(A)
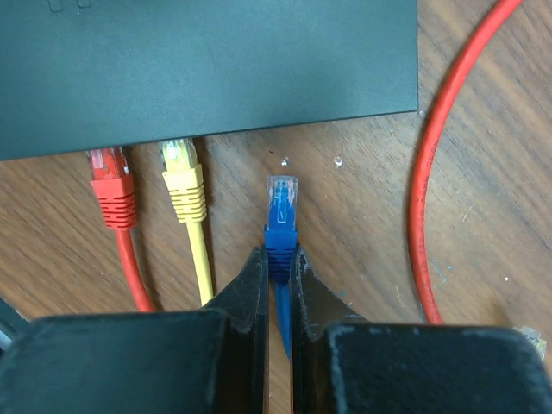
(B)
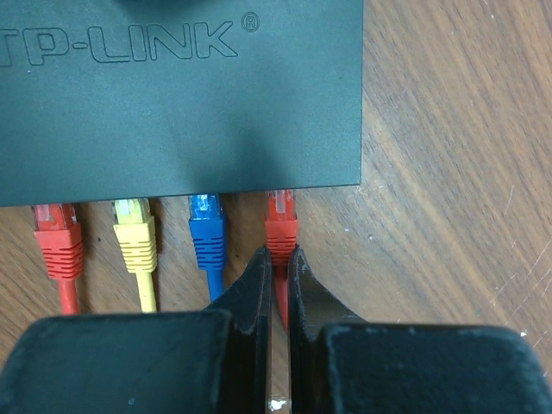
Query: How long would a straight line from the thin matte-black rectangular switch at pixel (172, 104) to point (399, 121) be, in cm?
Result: 8.9 centimetres.
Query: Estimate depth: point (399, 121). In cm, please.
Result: 14.0 centimetres.
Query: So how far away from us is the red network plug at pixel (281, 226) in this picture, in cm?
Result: 13.5 centimetres.
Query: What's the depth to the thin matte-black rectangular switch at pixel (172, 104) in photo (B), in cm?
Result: 10.9 centimetres.
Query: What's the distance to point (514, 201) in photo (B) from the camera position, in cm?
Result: 15.3 centimetres.
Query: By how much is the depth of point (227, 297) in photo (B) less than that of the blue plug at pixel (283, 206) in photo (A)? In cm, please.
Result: 3.8 centimetres.
